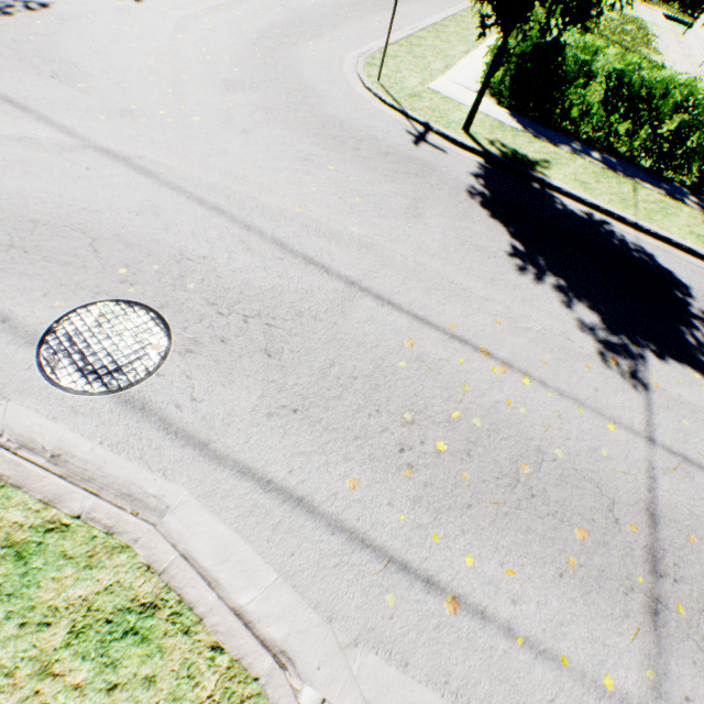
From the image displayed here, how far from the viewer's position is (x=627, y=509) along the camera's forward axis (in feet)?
12.1

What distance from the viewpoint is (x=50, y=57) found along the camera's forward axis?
625 cm

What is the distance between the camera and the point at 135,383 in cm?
336

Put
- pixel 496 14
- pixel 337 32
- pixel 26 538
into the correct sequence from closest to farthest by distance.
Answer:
pixel 26 538, pixel 496 14, pixel 337 32

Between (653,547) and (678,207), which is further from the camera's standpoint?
(678,207)

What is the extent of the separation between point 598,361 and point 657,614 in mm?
2898

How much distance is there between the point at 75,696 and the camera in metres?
2.12

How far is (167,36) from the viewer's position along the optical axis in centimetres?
774

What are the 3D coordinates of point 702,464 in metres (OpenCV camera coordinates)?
(4.23, 1.36, 4.25)

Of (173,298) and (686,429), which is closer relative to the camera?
(173,298)

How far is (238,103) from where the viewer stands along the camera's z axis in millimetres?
6746

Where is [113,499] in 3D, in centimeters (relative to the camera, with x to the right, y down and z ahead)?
(-190, 118, 281)

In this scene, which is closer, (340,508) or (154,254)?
(340,508)

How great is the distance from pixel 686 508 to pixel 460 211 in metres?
5.20

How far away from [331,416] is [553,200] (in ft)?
22.9

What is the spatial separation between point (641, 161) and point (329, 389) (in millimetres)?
11736

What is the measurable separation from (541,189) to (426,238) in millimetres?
3823

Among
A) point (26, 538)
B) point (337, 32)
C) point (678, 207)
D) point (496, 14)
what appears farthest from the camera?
point (337, 32)

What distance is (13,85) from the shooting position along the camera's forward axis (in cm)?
557

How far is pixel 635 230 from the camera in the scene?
292 inches

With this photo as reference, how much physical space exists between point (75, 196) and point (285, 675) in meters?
5.63

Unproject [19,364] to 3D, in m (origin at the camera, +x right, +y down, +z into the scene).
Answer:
(-3.03, 0.12, 3.21)

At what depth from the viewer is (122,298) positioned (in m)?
3.82
